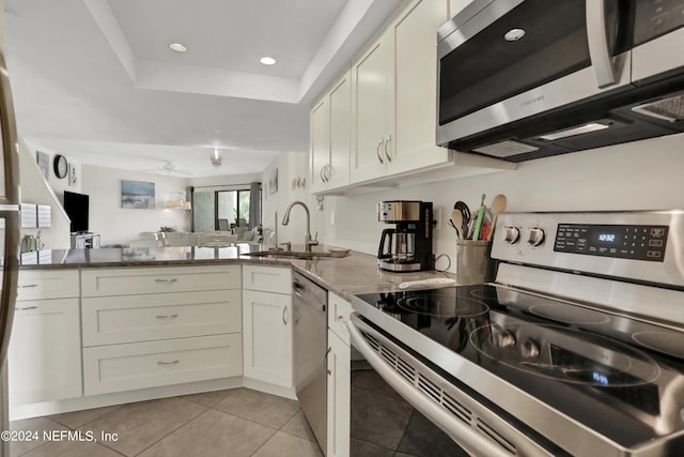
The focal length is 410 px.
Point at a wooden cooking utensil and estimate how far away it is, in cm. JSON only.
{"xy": [497, 211], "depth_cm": 147.3}
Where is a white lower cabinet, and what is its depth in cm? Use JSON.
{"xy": [160, 325], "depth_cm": 217.6}
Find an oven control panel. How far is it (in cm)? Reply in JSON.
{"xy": [594, 242], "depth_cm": 112.8}
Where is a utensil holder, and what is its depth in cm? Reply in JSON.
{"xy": [473, 261], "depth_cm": 142.6}
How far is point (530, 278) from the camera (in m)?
1.276
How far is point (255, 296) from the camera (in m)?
2.230
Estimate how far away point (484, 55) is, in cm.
117.3
